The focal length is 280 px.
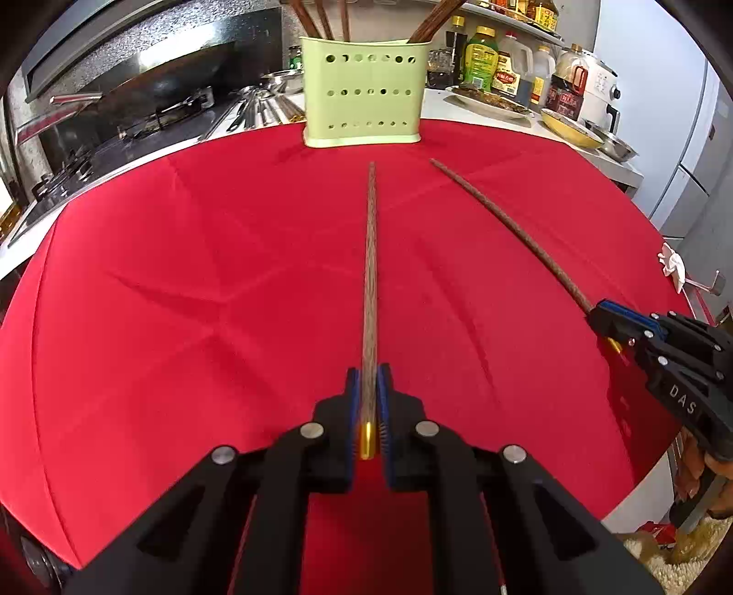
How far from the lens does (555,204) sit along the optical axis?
0.800 ft

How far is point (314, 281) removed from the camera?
0.549ft

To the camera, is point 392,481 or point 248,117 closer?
point 392,481

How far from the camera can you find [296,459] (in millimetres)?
65

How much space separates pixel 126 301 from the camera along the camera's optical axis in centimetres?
15.3

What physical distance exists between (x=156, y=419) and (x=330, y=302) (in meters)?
0.122

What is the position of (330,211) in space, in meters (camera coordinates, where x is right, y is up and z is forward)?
(-0.027, 0.075, 0.208)

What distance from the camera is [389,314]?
0.510 feet

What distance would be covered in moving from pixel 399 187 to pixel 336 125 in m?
0.120

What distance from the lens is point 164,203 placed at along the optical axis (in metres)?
0.223

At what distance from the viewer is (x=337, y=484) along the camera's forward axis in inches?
2.51

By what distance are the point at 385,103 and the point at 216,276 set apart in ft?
0.832

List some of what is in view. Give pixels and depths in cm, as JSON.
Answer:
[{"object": "green holder", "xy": [367, 92], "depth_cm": 23.8}, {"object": "red cloth", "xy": [183, 298], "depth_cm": 15.7}, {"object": "long brown chopstick", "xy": [370, 275], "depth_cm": 16.8}]

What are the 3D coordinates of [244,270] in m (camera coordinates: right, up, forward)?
(-0.079, 0.025, 0.171)

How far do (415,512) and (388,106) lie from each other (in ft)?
1.157

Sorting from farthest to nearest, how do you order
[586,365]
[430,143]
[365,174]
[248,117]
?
[248,117]
[430,143]
[365,174]
[586,365]

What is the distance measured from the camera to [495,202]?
23.1cm

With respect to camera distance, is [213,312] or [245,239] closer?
[213,312]
